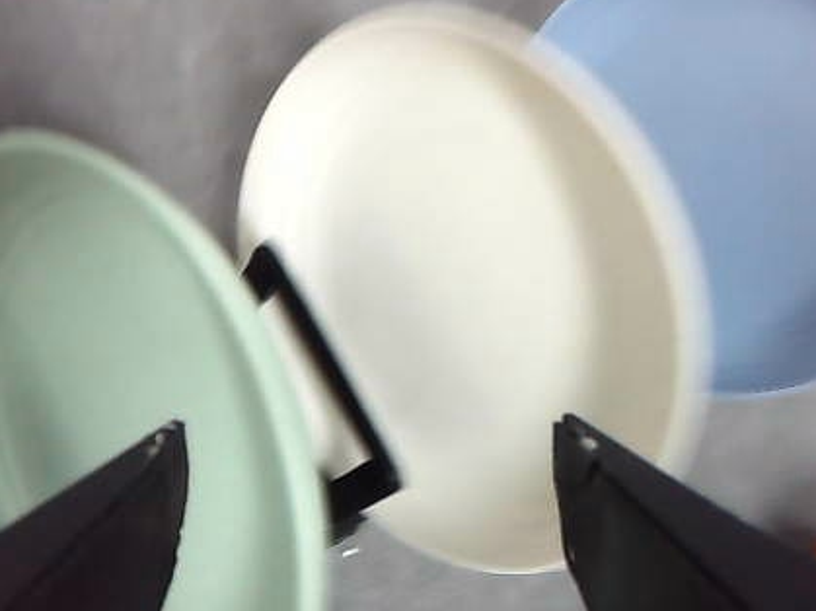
Straight-line range from the fingertips to the green plate at 74,316: 0.179 m.
The distance from the fingertips to the blue plate at 801,107 is 0.307 m.
